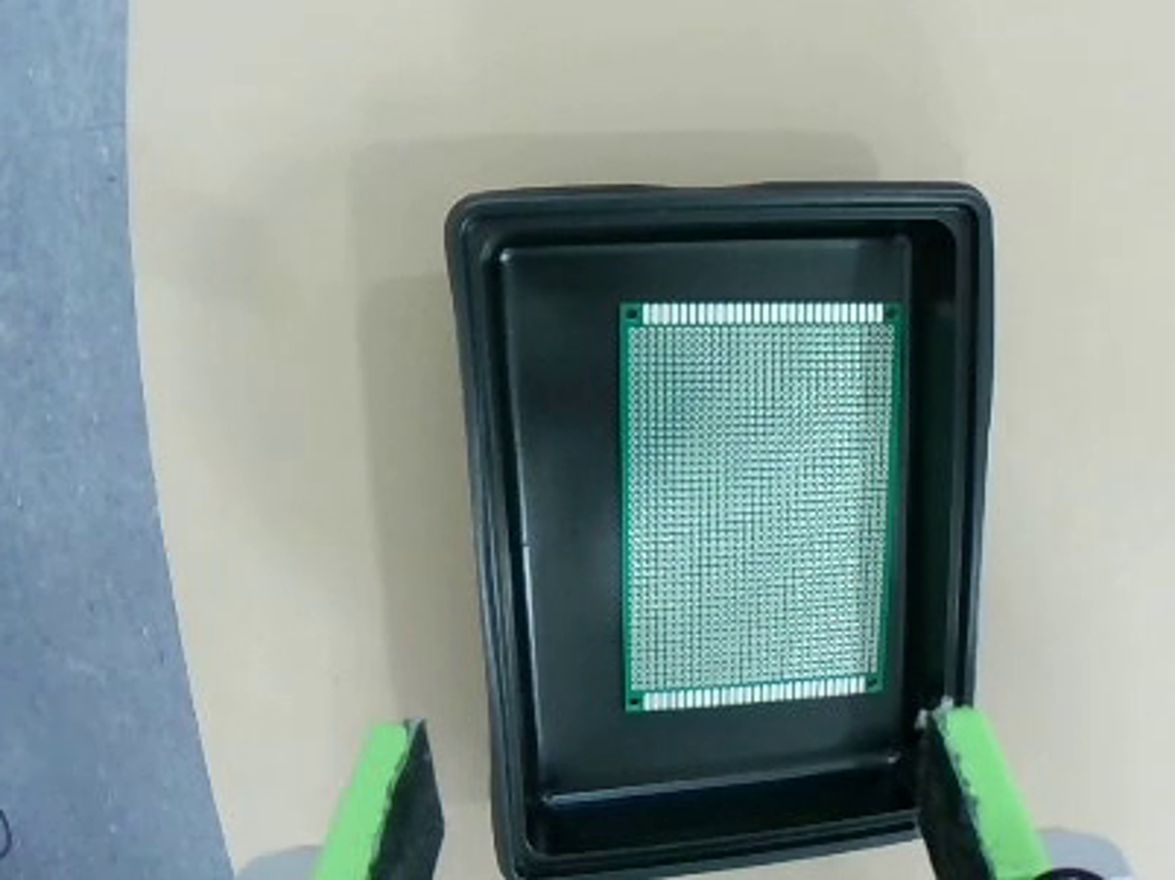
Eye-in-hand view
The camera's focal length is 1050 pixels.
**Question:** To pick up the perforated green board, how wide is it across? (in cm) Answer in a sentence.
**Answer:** The physical width of the perforated green board comes out to 7.9 centimeters.

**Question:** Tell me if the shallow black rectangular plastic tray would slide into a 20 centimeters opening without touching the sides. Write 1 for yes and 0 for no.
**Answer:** 1

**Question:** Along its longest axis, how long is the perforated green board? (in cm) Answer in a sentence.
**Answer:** A ruler laid along the perforated green board would read about 11.8 centimeters.

